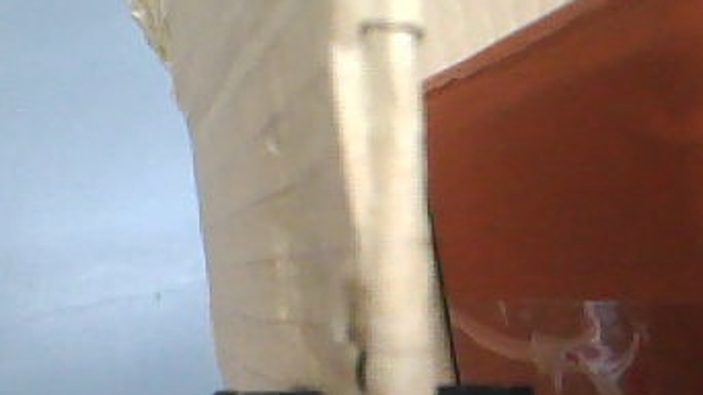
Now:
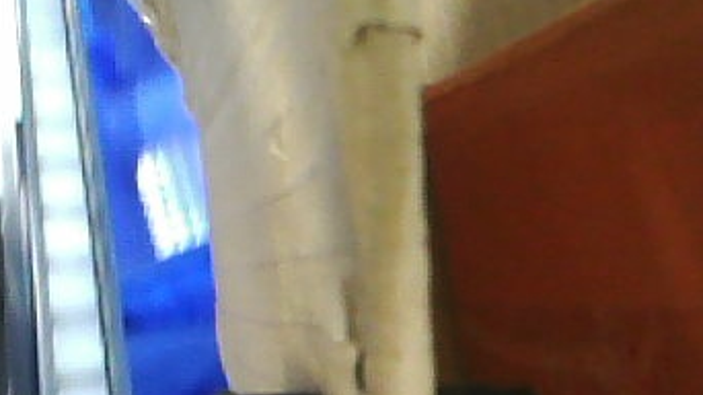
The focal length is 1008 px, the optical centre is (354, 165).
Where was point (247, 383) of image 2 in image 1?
[244, 381]
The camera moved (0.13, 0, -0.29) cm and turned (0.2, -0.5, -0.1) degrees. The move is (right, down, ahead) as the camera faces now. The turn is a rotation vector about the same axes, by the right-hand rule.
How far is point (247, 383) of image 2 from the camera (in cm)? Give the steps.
In image 1: (244, 381)
Lens distortion: small
With the camera's turn undone = (244, 381) rotated by (-0.2, 0.5, 0.1) degrees = (252, 384)
Shift in x = 252 − 247 = 5 px, too small to triangulate
Depth by eye ≈ 16.6 cm
